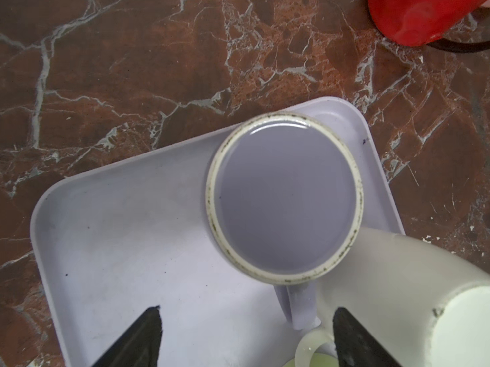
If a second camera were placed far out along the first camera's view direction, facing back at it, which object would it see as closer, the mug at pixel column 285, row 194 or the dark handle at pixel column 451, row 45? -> the dark handle
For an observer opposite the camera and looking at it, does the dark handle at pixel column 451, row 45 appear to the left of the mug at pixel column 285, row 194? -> yes
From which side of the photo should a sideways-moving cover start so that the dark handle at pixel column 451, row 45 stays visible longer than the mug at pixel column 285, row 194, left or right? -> left
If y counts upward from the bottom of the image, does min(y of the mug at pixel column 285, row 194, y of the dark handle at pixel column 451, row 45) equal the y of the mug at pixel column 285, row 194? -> yes
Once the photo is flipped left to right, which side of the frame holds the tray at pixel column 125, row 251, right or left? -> right
